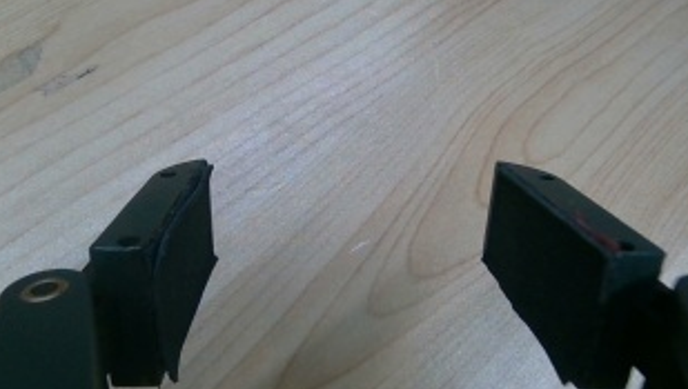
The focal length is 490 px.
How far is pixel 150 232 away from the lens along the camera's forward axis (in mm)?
68

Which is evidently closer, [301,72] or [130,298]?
[130,298]

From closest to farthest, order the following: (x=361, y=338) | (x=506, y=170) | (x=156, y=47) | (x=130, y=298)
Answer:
(x=130, y=298) < (x=506, y=170) < (x=361, y=338) < (x=156, y=47)

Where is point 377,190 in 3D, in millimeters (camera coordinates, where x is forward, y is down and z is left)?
(138, -1, -9)

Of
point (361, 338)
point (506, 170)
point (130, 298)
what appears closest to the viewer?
point (130, 298)

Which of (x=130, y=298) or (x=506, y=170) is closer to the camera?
(x=130, y=298)

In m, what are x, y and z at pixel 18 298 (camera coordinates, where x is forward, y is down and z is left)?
(0.060, 0.014, 0.042)

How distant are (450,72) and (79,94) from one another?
0.377 feet

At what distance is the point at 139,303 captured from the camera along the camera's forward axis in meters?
0.065

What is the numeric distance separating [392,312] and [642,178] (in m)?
0.088

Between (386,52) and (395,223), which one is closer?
(395,223)

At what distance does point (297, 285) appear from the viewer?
125 mm

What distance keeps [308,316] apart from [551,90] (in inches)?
4.15

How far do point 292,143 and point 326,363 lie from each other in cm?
6.1

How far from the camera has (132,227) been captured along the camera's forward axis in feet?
0.228

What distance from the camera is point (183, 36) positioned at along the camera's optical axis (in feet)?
0.486

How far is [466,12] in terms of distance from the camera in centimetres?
16.7

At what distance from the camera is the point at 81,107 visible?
0.135 metres

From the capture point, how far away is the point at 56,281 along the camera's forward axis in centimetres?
6.4

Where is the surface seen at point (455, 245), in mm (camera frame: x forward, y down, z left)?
(135, 14, -30)

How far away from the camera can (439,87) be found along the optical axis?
154 mm

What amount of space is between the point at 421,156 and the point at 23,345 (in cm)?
11.3
